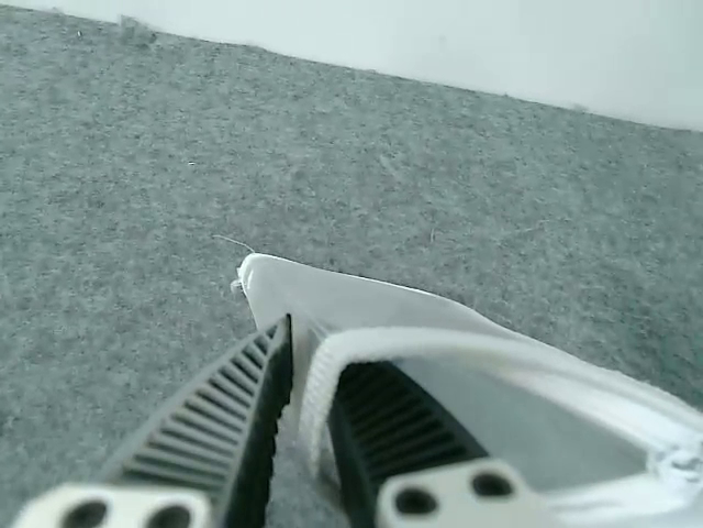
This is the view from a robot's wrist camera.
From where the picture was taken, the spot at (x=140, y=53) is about 15.4 in away.
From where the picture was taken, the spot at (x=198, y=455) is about 3.3 in away.
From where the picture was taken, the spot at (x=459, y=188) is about 13.8 in away.
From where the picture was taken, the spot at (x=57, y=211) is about 12.1 in away.
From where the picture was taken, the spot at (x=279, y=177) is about 13.4 in away.
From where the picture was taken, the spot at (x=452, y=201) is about 13.5 in away.
